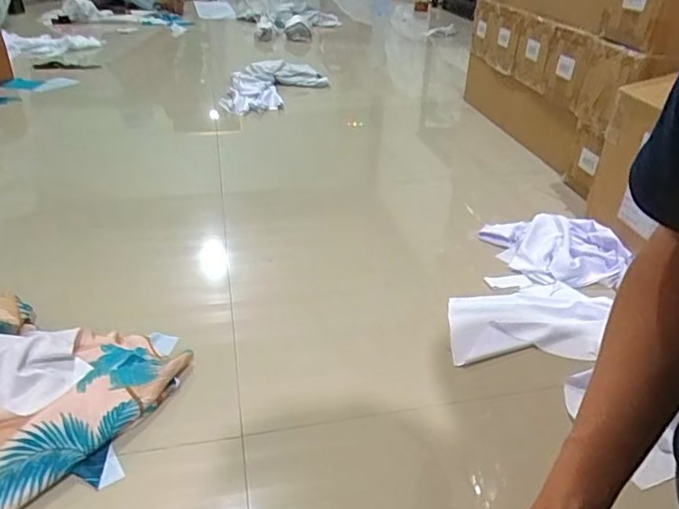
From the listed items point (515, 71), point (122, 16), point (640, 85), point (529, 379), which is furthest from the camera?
point (122, 16)

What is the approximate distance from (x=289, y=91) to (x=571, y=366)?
1.221 meters

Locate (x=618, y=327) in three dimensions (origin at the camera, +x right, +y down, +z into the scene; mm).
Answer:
(224, 58, 430)

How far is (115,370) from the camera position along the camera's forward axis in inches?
23.72

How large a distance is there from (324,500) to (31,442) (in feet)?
0.967

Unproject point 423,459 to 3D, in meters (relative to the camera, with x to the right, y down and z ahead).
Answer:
(0.092, 0.224, 0.584)

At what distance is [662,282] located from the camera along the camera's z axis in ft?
1.363

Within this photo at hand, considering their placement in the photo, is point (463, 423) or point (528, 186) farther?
point (528, 186)

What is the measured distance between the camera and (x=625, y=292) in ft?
1.438

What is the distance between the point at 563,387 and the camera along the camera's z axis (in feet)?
2.110

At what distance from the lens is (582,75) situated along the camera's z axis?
1039 millimetres

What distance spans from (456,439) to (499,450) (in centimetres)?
4.8

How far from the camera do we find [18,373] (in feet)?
1.775

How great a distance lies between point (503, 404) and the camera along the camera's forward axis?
0.622m

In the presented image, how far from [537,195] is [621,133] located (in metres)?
0.326

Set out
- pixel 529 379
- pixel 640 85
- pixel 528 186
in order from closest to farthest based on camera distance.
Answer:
pixel 529 379
pixel 640 85
pixel 528 186

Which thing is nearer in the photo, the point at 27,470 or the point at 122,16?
the point at 27,470

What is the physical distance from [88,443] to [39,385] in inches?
3.16

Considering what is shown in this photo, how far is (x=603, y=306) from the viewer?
2.522 ft

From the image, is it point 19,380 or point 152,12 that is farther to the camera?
point 152,12

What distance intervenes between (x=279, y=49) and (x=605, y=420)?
2.039 metres

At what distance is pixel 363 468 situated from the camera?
57.9 centimetres

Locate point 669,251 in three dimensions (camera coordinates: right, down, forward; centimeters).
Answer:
(26.0, -0.2, 42.1)
